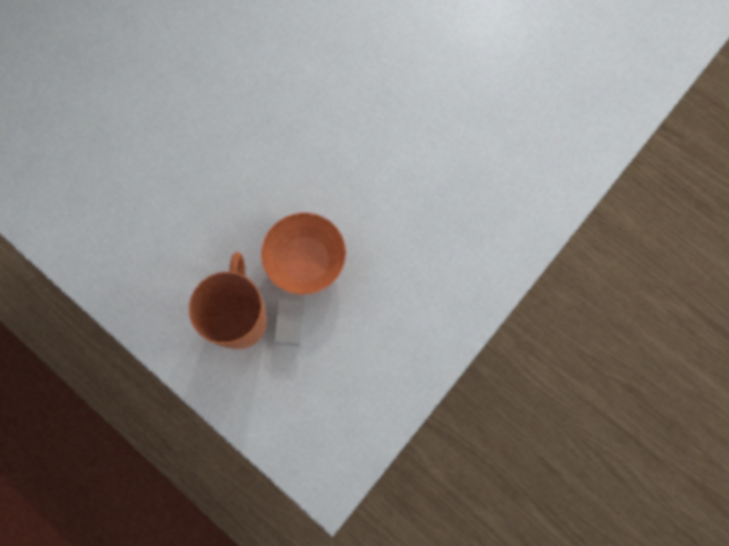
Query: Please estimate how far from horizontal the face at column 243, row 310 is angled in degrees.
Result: 0°
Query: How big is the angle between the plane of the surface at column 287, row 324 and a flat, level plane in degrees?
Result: 0°
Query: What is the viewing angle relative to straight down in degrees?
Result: 14°
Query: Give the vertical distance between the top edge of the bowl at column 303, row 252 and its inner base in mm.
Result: 33mm
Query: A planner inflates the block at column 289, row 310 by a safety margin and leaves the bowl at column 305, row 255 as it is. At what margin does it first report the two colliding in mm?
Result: 10mm
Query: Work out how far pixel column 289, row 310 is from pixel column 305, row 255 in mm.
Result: 81mm
